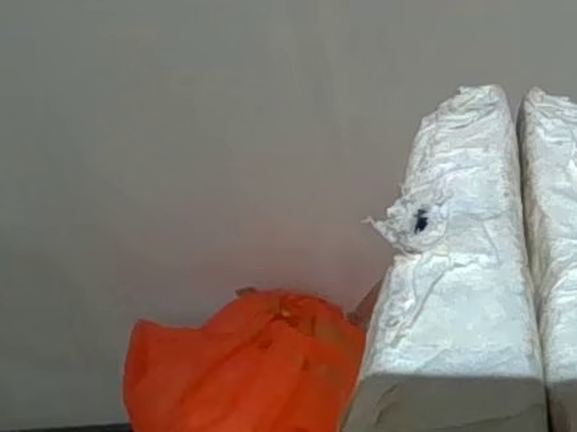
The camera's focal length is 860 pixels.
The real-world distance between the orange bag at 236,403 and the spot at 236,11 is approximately 0.310 m.
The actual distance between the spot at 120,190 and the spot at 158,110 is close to 0.099 m.
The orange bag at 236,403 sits 0.712 m from the camera.
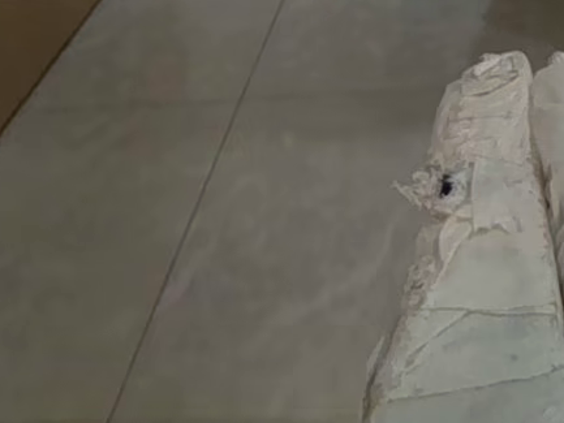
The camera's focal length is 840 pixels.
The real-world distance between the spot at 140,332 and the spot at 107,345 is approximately 0.039 m.
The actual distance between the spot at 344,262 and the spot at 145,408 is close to 0.287 m.
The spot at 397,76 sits 1.388 m from the camera.
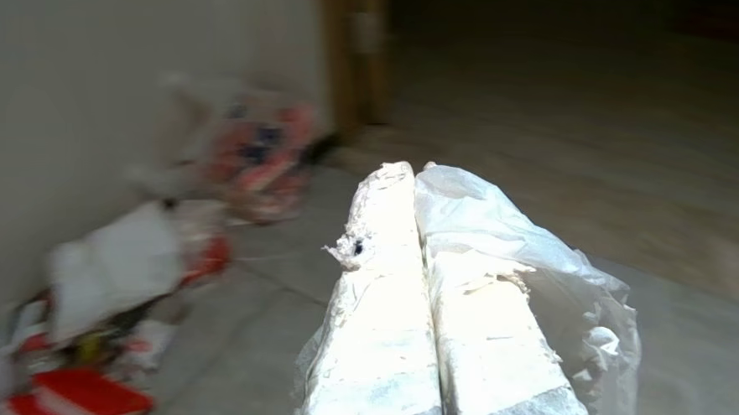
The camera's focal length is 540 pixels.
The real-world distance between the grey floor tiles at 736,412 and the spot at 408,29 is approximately 1.560 m.
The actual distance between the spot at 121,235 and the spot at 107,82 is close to 0.284 m.
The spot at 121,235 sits 0.965 m from the camera.
